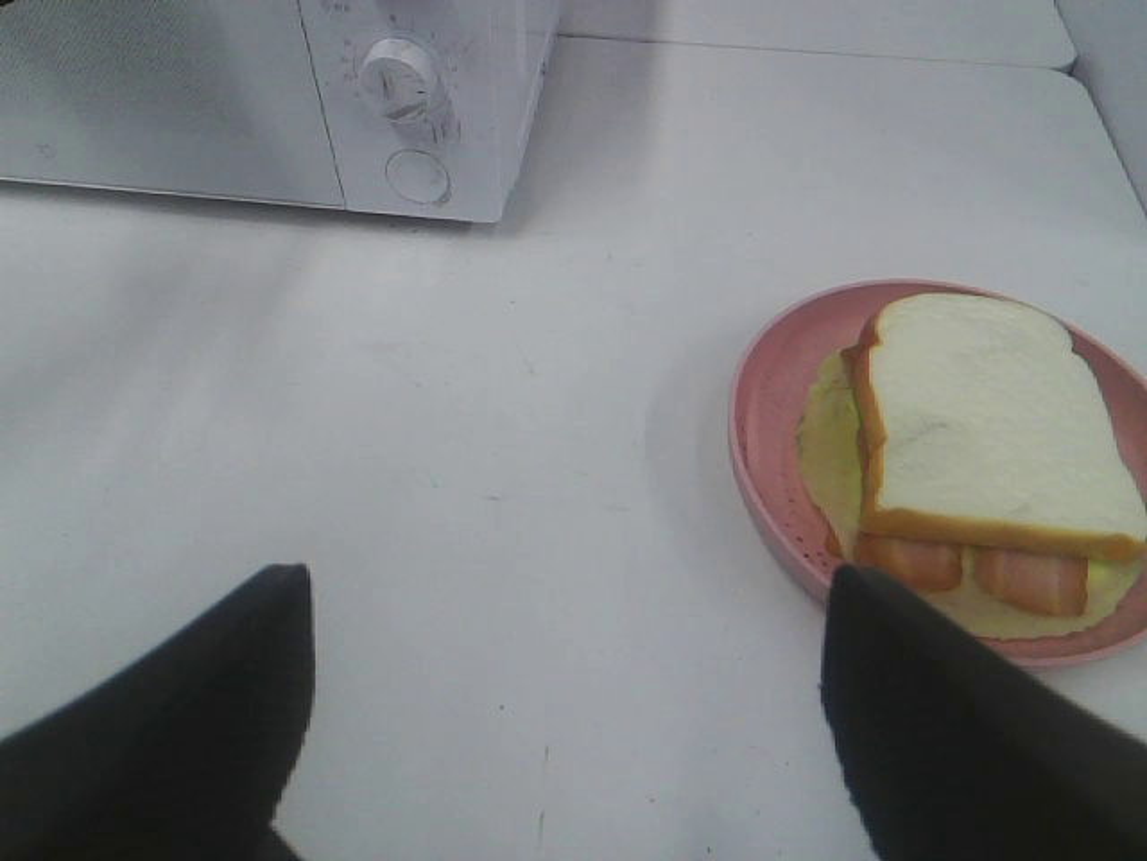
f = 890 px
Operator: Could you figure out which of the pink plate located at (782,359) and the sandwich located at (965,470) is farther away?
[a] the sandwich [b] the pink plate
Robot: b
